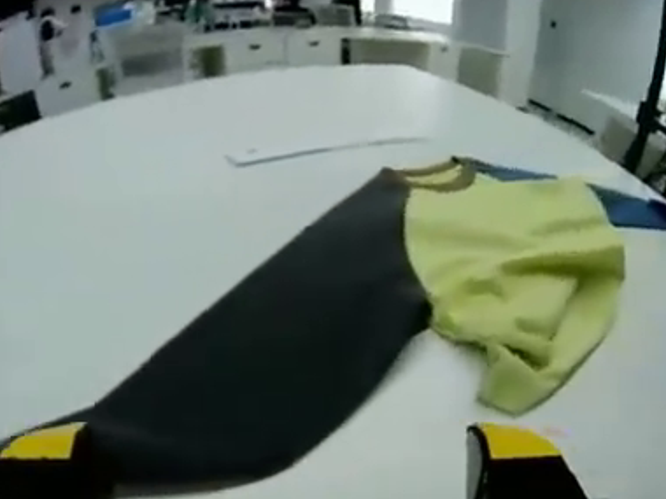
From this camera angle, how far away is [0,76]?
1.312 meters

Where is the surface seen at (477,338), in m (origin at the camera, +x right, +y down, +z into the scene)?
(0.096, 0.056, 0.226)

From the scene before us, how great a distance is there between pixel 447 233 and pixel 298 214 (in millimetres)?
141

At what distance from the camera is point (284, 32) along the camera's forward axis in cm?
214.8

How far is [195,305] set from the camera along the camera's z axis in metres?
0.248

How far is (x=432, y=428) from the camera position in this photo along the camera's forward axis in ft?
0.607

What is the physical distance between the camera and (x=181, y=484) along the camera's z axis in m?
0.146

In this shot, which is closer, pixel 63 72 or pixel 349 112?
pixel 349 112

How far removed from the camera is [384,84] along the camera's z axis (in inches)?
33.48

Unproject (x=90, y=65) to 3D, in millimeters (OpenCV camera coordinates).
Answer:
(-1346, -1110, 1622)

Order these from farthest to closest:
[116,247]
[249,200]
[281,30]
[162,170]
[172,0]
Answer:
[172,0], [281,30], [162,170], [249,200], [116,247]

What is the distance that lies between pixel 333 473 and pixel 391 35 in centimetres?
316.2

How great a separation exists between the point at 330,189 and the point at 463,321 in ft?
0.690

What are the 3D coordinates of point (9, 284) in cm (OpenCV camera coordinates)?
(-29.6, 2.8, 24.6)

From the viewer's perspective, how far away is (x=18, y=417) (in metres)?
0.152

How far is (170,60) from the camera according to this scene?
6.013 ft

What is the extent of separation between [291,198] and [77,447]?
0.326m

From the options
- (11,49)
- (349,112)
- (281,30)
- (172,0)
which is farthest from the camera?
(172,0)

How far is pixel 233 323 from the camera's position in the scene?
0.235 m

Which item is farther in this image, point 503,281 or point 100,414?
point 503,281

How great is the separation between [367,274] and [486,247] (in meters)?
0.123

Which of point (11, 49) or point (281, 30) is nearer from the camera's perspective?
point (11, 49)

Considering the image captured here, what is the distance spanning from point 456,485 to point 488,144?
0.538 metres
